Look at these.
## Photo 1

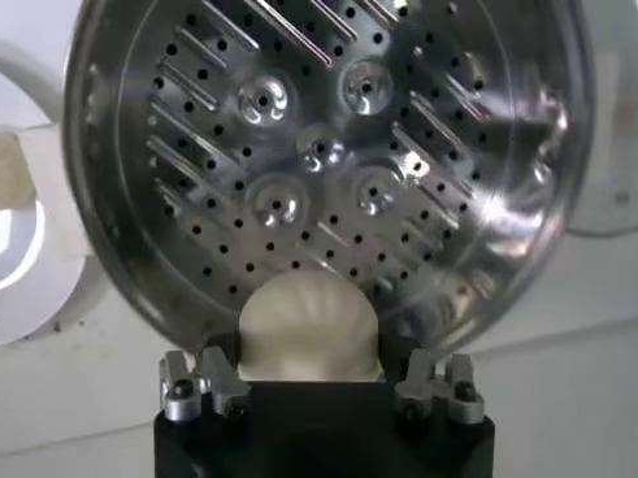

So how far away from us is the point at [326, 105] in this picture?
0.289 metres

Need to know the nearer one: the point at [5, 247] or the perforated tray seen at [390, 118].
the perforated tray seen at [390, 118]

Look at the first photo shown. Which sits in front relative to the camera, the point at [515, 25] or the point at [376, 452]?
the point at [376, 452]

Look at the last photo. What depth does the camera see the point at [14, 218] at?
0.422 metres

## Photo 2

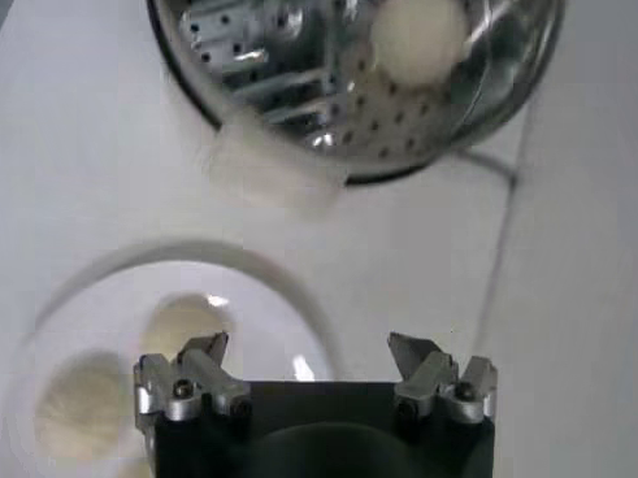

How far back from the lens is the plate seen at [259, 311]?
0.421 metres

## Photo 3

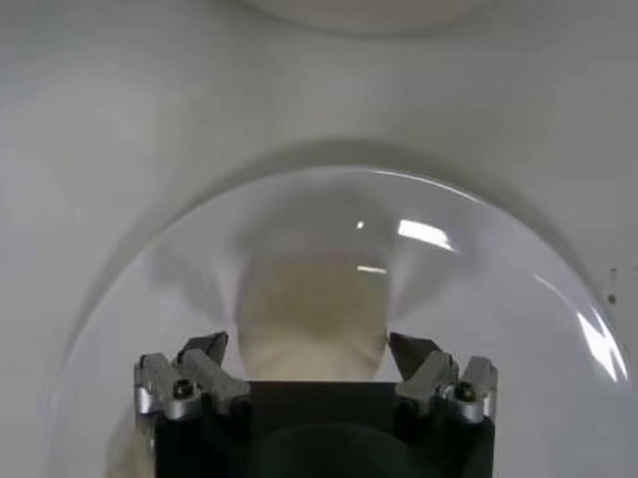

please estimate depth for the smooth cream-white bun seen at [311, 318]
0.240 metres

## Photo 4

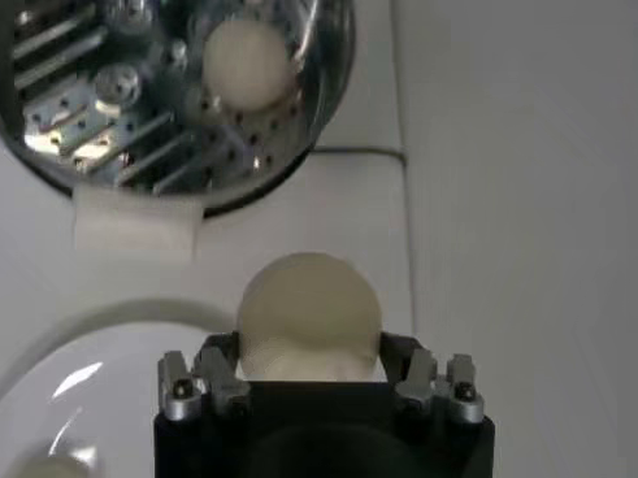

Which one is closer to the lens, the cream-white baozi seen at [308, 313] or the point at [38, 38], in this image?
the cream-white baozi seen at [308, 313]

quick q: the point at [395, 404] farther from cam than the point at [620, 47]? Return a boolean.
false

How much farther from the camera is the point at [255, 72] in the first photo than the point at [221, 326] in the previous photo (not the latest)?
0.042 metres

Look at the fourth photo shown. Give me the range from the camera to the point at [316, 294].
0.225 metres

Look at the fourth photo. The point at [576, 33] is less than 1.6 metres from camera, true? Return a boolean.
true

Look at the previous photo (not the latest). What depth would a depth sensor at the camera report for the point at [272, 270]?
0.236 metres

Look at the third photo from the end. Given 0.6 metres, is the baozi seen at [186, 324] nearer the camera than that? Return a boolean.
true

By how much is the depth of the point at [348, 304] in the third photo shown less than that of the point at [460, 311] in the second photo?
0.246 metres

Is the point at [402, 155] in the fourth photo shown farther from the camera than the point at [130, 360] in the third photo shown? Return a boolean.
true

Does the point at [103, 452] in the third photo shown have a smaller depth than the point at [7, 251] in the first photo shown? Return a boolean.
true

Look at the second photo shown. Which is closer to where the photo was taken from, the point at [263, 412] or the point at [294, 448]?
the point at [294, 448]

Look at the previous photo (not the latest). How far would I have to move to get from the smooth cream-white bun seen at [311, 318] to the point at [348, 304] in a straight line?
0.023 metres

